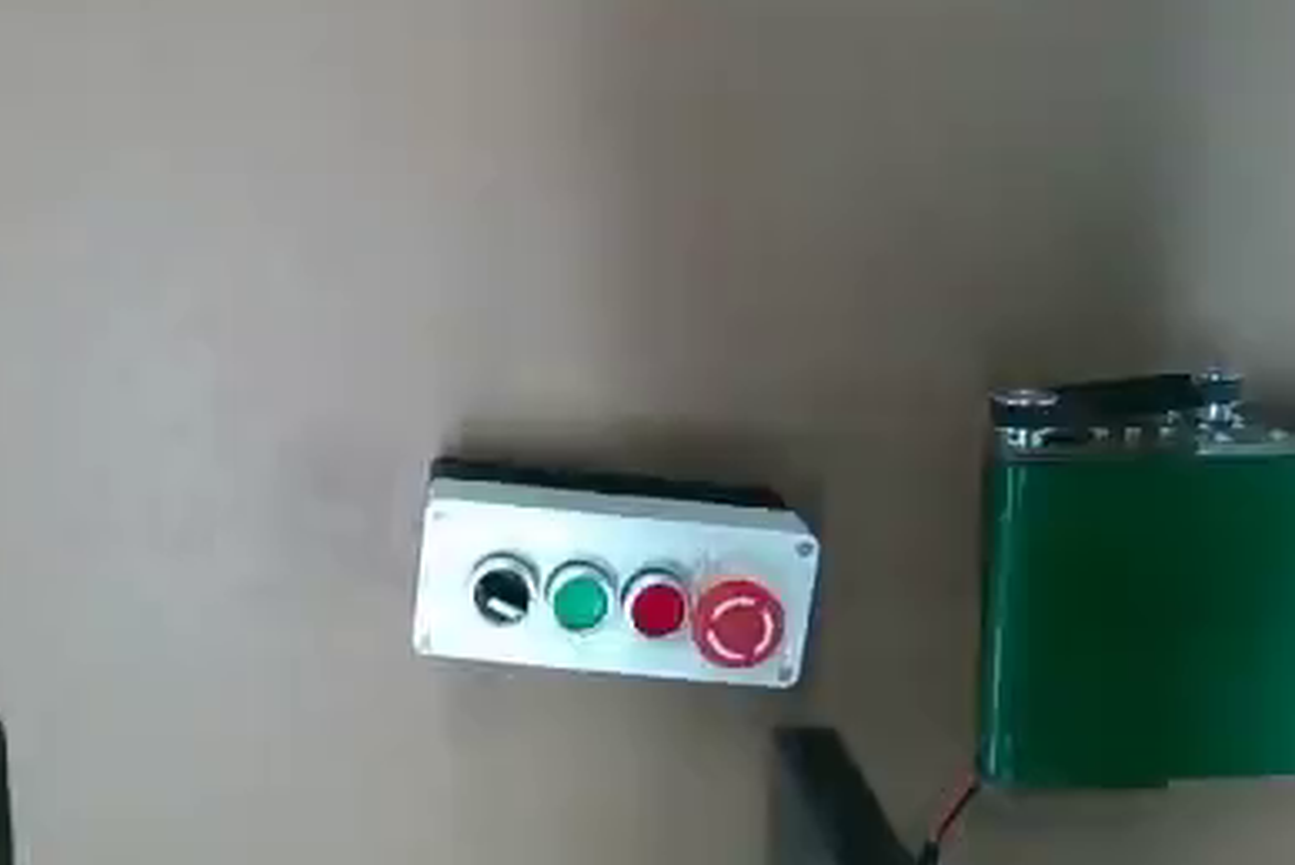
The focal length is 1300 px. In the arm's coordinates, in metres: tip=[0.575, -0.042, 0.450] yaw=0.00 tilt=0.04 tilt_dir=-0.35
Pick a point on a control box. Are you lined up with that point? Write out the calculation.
Control box: at (619, 579)
Spot straight below the gripper: (431, 300)
Error right in the picture ≈ 0.079 m
Error up in the picture ≈ -0.113 m
Picture right, in the arm's axes = (cos(yaw), sin(yaw)) = (cos(0.00), sin(0.00)) = (1.000, 0.000)
Picture up, in the arm's axes = (-sin(yaw), cos(yaw)) = (0.000, 1.000)
Move = error right × picture right + error up × picture up = 0.079 × (1.000, 0.000) + (-0.113) × (0.000, 1.000) = (0.079, -0.113) m
Target = tip + move = (0.575, -0.042) + (0.079, -0.113) = (0.654, -0.155) m
Distance to move = √(0.079² + (-0.113)²) = 0.138 m
Lined up (within 0.02 m)? 0.138 ≥ 0.02, so no
